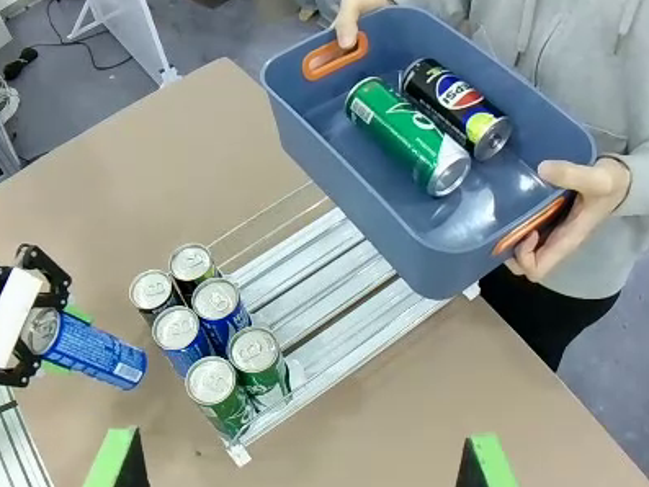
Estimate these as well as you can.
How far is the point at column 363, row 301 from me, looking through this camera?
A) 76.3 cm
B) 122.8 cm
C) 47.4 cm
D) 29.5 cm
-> A)
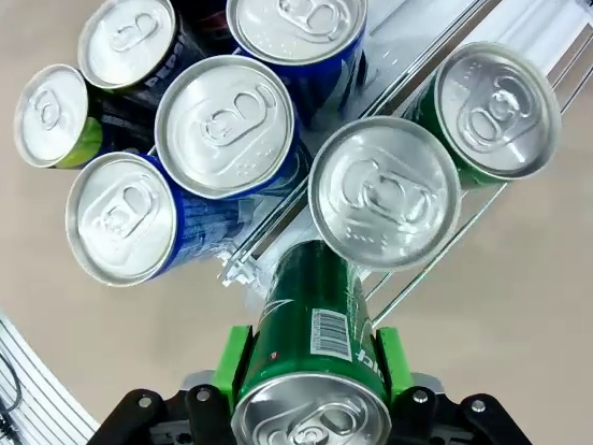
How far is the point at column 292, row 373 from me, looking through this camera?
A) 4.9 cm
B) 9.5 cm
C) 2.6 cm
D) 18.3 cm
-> B)
